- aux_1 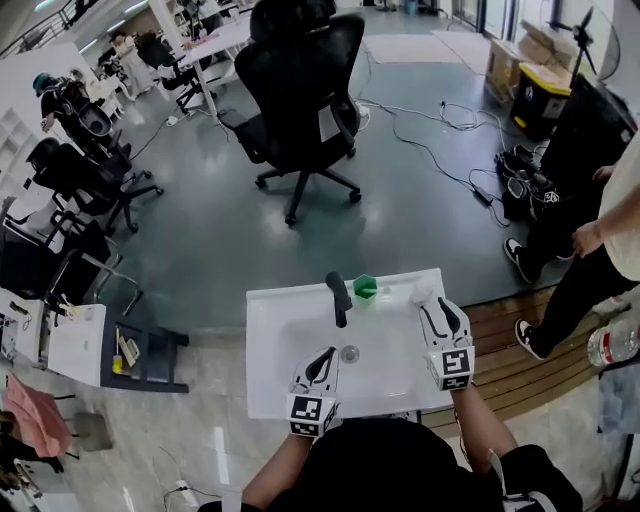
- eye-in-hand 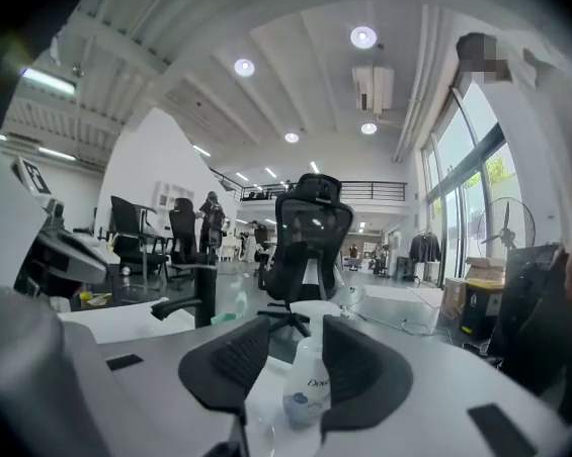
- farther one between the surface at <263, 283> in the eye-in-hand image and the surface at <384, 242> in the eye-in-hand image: surface at <384, 242> in the eye-in-hand image
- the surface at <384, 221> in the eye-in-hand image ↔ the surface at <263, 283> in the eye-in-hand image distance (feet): 22.2
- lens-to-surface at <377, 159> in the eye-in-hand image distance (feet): 19.0
